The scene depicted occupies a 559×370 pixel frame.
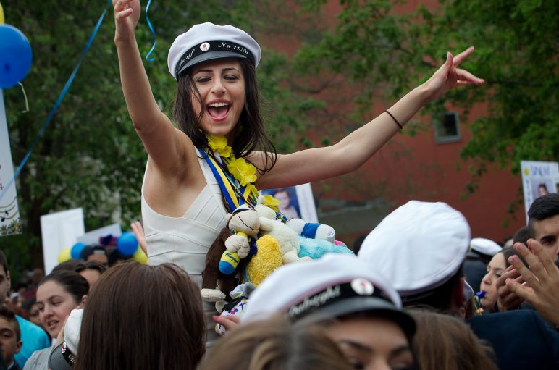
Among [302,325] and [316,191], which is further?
[316,191]

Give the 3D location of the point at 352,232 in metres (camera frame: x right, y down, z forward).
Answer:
(2.24, 1.47, 25.81)

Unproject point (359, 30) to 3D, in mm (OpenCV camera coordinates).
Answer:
(1696, -3269, 17721)

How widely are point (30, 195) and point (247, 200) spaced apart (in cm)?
1328

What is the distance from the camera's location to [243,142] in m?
3.41

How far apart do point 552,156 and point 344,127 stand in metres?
11.3

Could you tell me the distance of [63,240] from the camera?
9.73 m

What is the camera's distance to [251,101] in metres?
3.38

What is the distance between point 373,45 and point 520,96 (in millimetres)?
3217

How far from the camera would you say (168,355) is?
2.50 m

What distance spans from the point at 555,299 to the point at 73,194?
13169 millimetres

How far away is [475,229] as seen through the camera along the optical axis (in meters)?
26.2

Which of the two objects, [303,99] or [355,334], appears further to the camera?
[303,99]

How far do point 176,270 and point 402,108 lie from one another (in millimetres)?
1400

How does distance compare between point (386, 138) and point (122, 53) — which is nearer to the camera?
point (122, 53)

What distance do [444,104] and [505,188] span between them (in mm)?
10129

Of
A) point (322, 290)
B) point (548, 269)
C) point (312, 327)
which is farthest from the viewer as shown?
point (548, 269)

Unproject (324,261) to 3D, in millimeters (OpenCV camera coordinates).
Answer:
(87, 150, 1649)

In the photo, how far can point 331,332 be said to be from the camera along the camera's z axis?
5.40 feet

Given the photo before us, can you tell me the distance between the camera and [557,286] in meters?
2.65

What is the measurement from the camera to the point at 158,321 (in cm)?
252

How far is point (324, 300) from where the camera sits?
64.2 inches

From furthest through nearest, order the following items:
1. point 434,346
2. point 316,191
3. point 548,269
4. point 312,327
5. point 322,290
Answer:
point 316,191 → point 548,269 → point 434,346 → point 322,290 → point 312,327
